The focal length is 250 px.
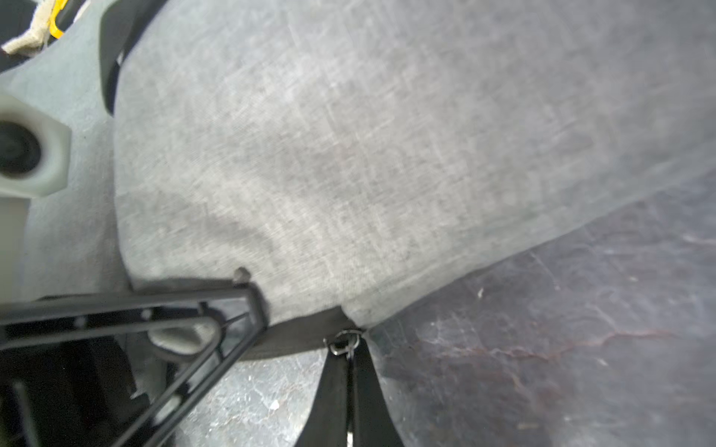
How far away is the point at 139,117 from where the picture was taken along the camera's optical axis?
0.328 feet

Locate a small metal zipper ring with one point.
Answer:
(342, 344)

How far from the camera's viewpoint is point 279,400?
0.405 ft

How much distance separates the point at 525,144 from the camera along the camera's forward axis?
0.072 meters

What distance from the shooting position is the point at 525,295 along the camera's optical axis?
0.287 feet

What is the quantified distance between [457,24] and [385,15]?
2.0 cm

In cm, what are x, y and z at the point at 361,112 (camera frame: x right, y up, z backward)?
(0.3, 2.9, -7.4)

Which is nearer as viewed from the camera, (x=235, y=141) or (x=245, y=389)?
(x=235, y=141)

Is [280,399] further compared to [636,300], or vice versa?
[280,399]

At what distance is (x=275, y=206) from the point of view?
8.2cm

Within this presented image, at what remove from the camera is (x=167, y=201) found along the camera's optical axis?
0.295 feet

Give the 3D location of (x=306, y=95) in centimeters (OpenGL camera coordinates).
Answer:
(-1.4, 3.5, -7.7)

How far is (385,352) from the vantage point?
105 millimetres

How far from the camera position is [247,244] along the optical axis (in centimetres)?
8.7

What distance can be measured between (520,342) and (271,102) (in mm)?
112

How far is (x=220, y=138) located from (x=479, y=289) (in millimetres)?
106

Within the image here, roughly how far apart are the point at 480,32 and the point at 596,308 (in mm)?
86

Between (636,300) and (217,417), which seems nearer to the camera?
(636,300)
